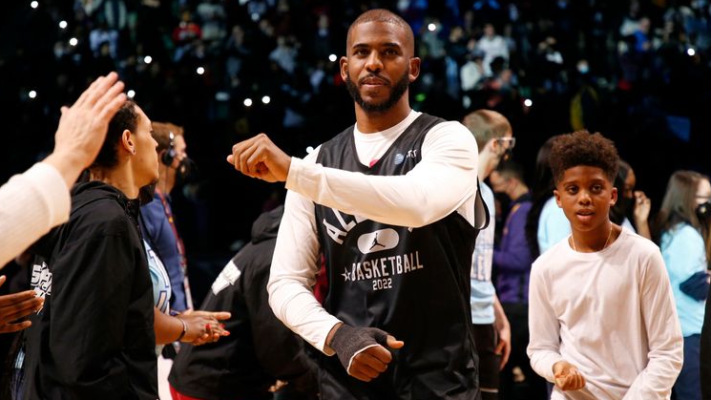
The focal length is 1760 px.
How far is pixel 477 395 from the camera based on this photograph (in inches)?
218

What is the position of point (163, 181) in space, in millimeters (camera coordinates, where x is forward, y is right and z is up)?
(10529, -1149, 109)

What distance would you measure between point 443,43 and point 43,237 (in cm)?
1637

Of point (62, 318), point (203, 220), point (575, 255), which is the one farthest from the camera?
point (203, 220)

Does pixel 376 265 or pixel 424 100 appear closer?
pixel 376 265

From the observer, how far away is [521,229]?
1152cm

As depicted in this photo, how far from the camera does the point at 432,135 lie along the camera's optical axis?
5504 millimetres

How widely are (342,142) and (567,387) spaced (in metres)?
1.15

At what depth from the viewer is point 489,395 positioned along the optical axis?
363 inches

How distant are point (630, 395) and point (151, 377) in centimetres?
170

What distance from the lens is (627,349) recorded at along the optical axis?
20.1 feet

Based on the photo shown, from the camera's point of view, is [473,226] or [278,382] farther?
[278,382]

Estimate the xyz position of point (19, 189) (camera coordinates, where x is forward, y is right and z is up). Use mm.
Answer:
(3725, -712, 22)

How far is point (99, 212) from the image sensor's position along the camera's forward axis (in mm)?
5170

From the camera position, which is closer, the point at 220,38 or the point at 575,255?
the point at 575,255

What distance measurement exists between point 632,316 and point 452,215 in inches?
39.4

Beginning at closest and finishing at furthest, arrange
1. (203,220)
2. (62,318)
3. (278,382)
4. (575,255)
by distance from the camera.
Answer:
(62,318) → (575,255) → (278,382) → (203,220)

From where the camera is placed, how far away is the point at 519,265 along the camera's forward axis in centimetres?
1169

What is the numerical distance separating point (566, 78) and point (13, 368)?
610 inches

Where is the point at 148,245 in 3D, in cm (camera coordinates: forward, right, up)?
(794, -94, -21)

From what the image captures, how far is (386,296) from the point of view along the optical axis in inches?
213

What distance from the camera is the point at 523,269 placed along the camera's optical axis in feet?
38.5

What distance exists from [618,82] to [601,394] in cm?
1493
